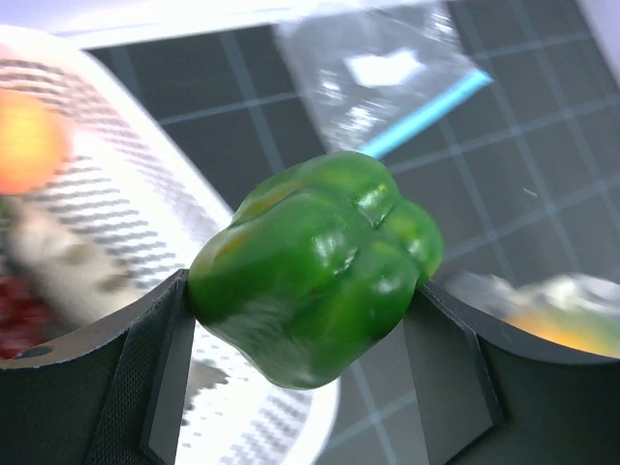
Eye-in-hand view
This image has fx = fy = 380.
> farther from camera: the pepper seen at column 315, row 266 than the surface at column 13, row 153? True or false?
False
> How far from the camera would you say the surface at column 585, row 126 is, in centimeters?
Looks like 52.2 centimeters.
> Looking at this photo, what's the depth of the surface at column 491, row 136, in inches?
That's 18.3 inches.
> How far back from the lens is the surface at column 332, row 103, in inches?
It's 15.2 inches away.
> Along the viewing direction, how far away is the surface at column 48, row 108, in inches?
11.0 inches from the camera.
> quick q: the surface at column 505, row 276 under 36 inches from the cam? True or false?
True
